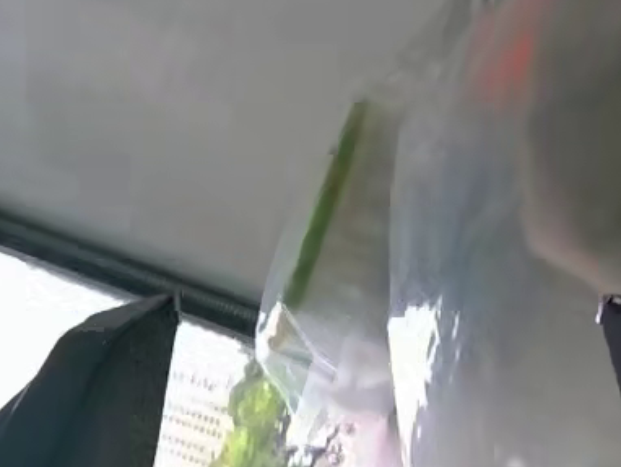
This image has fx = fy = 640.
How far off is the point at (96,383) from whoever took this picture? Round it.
About 0.07 meters.

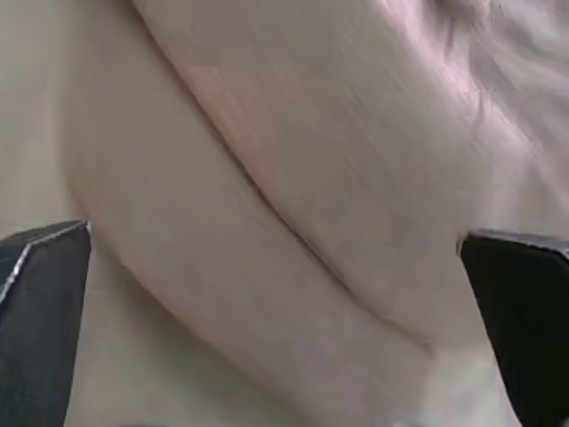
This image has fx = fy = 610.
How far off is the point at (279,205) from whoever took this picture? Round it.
About 0.13 meters.

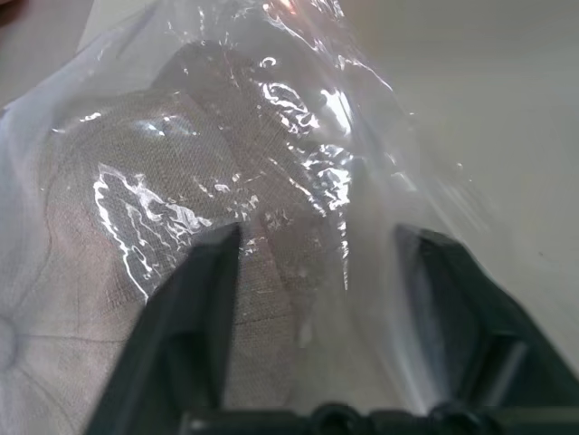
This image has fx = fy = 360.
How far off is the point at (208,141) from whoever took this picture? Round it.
About 0.12 meters.

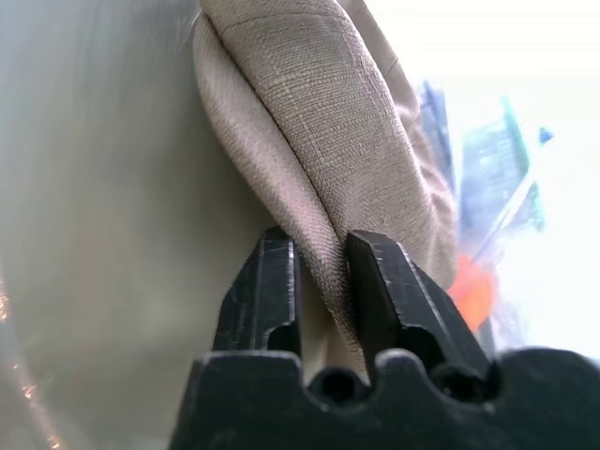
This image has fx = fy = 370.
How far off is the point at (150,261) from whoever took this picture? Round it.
About 0.10 meters.

